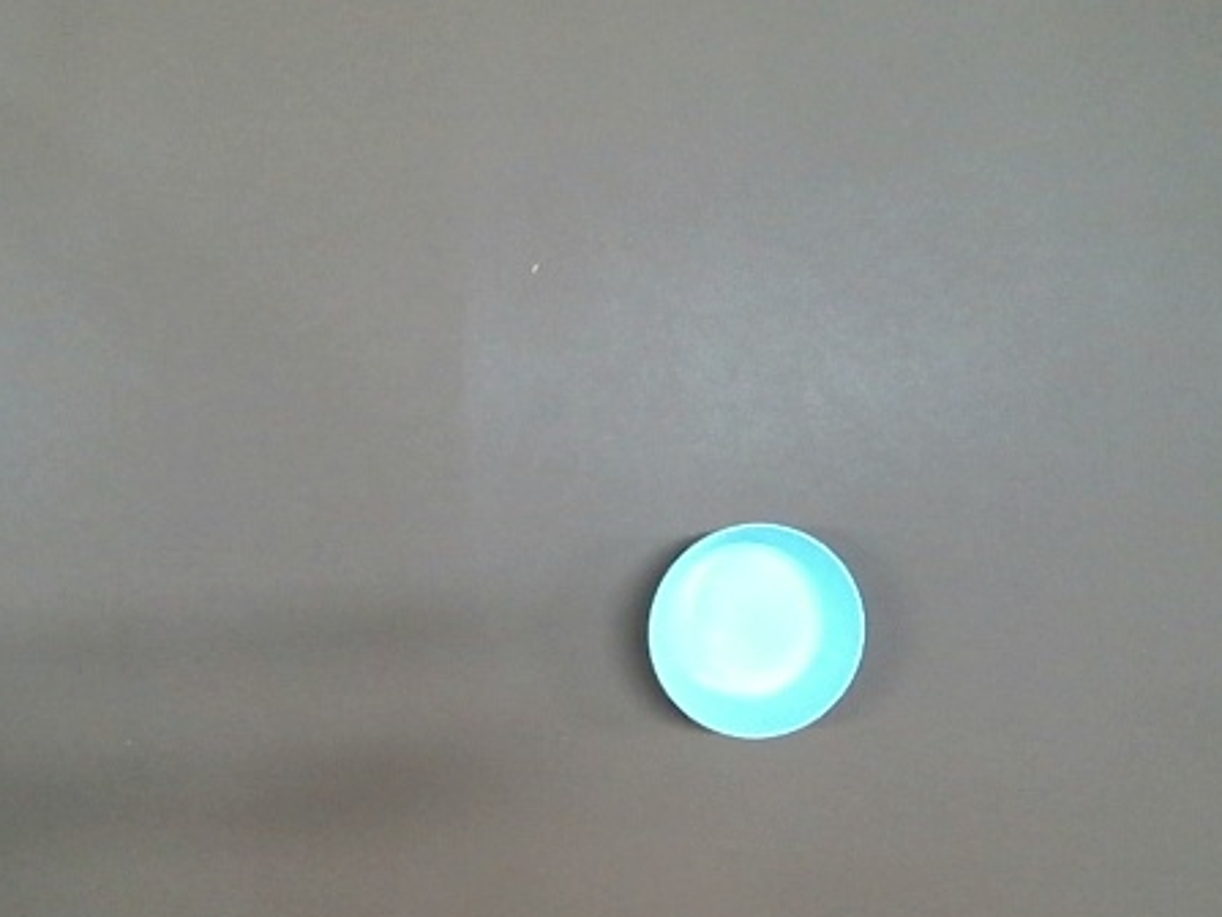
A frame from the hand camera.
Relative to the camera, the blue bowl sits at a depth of 62.4 cm.
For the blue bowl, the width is 12.4 cm.
